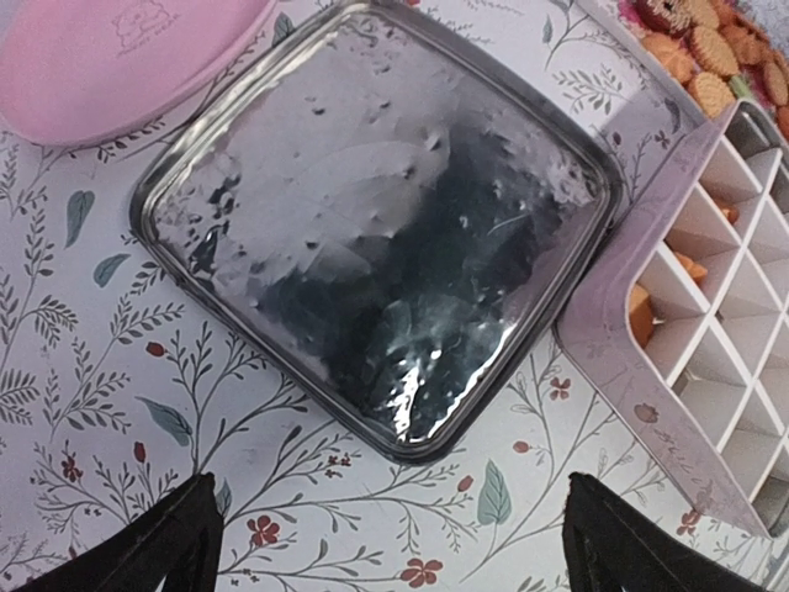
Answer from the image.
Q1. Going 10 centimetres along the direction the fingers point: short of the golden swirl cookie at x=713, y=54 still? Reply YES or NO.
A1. YES

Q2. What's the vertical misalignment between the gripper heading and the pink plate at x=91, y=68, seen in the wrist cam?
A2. About 12.8 centimetres up.

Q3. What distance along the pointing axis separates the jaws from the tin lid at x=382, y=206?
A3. About 12.2 centimetres.

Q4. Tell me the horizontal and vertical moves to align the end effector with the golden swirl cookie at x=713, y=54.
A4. That's 23.9 centimetres right and 15.3 centimetres up.

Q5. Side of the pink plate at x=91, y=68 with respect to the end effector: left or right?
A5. Left for the pink plate at x=91, y=68.

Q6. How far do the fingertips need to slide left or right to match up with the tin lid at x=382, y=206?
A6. About 0.4 centimetres left.

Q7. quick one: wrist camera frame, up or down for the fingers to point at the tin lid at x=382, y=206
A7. It's up.

